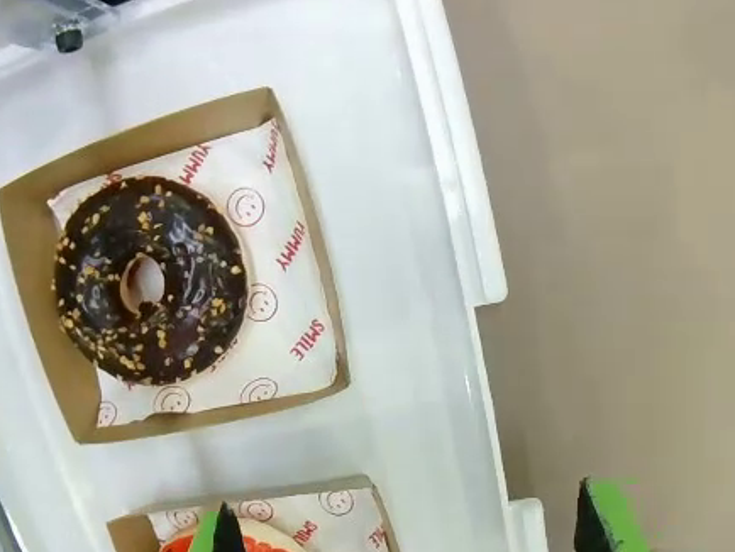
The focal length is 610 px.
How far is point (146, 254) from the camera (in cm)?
26.2
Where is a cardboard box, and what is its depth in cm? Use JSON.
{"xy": [29, 227], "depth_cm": 26.9}
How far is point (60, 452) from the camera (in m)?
0.314
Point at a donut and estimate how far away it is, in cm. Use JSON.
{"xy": [143, 219], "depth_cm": 25.1}
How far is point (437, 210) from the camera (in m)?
0.263
